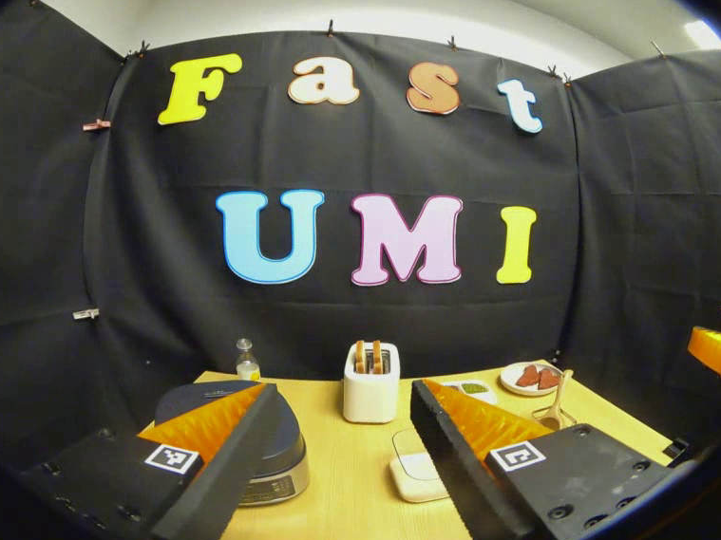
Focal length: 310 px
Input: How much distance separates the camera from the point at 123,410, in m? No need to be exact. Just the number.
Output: 0.73
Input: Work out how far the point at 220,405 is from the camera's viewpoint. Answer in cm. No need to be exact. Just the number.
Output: 11
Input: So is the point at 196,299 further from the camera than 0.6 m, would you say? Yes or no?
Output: Yes.
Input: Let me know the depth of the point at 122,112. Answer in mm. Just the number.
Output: 725
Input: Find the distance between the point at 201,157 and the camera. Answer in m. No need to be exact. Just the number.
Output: 0.82
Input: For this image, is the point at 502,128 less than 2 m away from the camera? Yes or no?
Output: Yes.
